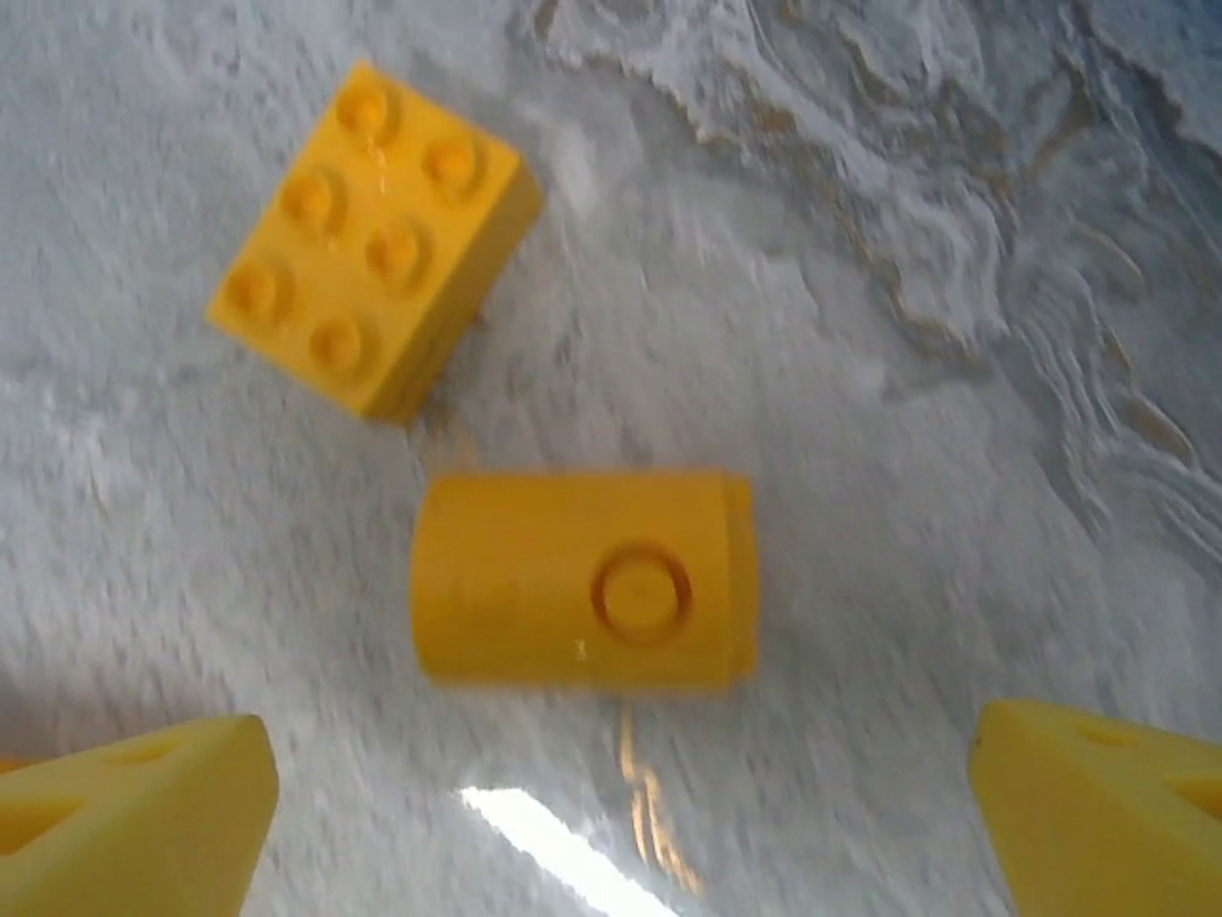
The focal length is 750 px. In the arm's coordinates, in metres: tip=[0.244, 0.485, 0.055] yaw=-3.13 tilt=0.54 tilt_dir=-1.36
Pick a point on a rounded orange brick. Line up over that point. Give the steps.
Rounded orange brick: pixel (583, 579)
Where the gripper would land: (644, 682)
Error right in the image ≈ -0.005 m
Error up in the image ≈ 0.019 m
Image right, in the arm's axes = (cos(yaw), sin(yaw)) = (cos(-3.13), sin(-3.13)) = (-1.000, -0.012)
Image up, in the arm's axes = (-sin(yaw), cos(yaw)) = (0.012, -1.000)
Move = error right × image right + error up × image up = -0.005 × (-1.000, -0.012) + 0.019 × (0.012, -1.000) = (0.005, -0.019) m
New position = tip + move = (0.244, 0.485) + (0.005, -0.019) = (0.249, 0.466) m
Length of the move = √(0.005² + (-0.019)²) = 0.01965 m
Lined up already (within 0.02 m)? 0.01965 < 0.02, so yes
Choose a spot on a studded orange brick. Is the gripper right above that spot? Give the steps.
Studded orange brick: pixel (373, 239)
Where the gripper would land: (644, 682)
Error right in the image ≈ -0.037 m
Error up in the image ≈ 0.069 m
Image right, in the arm's axes = (cos(yaw), sin(yaw)) = (cos(-3.13), sin(-3.13)) = (-1.000, -0.012)
Image up, in the arm's axes = (-sin(yaw), cos(yaw)) = (0.012, -1.000)
Move = error right × image right + error up × image up = -0.037 × (-1.000, -0.012) + 0.069 × (0.012, -1.000) = (0.038, -0.069) m
New position = tip + move = (0.244, 0.485) + (0.038, -0.069) = (0.282, 0.416) m
Length of the move = √(0.038² + (-0.069)²) = 0.079 m
Lined up (within 0.02 m)? 0.079 ≥ 0.02, so no
